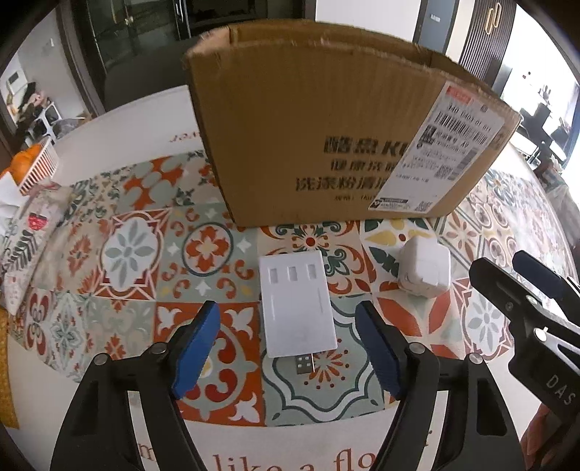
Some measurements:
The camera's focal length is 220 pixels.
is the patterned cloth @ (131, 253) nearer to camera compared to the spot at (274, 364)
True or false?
False.

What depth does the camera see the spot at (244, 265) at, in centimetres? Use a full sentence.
Measured from the camera, the spot at (244, 265) is 18.4 centimetres away.

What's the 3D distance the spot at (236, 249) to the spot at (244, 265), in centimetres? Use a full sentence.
From the spot at (236, 249) to the spot at (244, 265) it is 1.7 centimetres.

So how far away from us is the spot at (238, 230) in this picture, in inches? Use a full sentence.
The z-distance from the camera to the spot at (238, 230) is 7.8 inches.

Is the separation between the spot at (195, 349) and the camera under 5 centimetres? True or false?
False.

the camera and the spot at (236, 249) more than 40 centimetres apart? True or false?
False.

